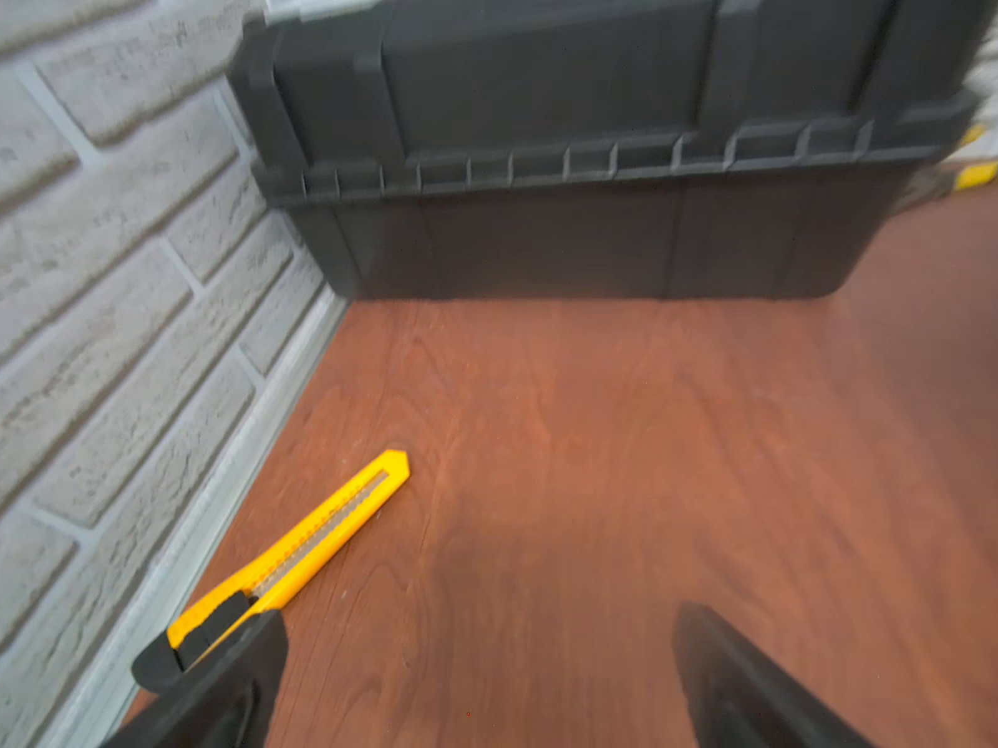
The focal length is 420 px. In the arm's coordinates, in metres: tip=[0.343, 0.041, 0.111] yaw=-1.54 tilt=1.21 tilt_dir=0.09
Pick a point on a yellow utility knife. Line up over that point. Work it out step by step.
Yellow utility knife: at (261, 588)
Going straight down, the gripper lands at: (529, 705)
Offset right in the picture ≈ -0.143 m
Offset up in the picture ≈ 0.052 m
Picture right, in the arm's axes = (cos(yaw), sin(yaw)) = (cos(-1.54), sin(-1.54)) = (0.031, -1.000)
Picture up, in the arm's axes = (-sin(yaw), cos(yaw)) = (1.000, 0.031)
Move = offset right · picture right + offset up · picture up = -0.143 · (0.031, -1.000) + 0.052 · (1.000, 0.031) = (0.048, 0.145) m
Goal = tip + move = (0.343, 0.041) + (0.048, 0.145) = (0.391, 0.186) m
Length of the move = √(0.048² + 0.145²) = 0.153 m
Lined up before the move (within 0.02 m)? 0.153 ≥ 0.02, so no
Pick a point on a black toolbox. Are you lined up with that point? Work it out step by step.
Black toolbox: at (660, 149)
Going straight down, the gripper lands at: (529, 705)
Offset right in the picture ≈ 0.101 m
Offset up in the picture ≈ 0.220 m
Picture right, in the arm's axes = (cos(yaw), sin(yaw)) = (cos(-1.54), sin(-1.54)) = (0.031, -1.000)
Picture up, in the arm's axes = (-sin(yaw), cos(yaw)) = (1.000, 0.031)
Move = offset right · picture right + offset up · picture up = 0.101 · (0.031, -1.000) + 0.220 · (1.000, 0.031) = (0.223, -0.094) m
Goal = tip + move = (0.343, 0.041) + (0.223, -0.094) = (0.566, -0.053) m
Length of the move = √(0.223² + (-0.094)²) = 0.242 m
Lined up (within 0.02 m)? 0.242 ≥ 0.02, so no
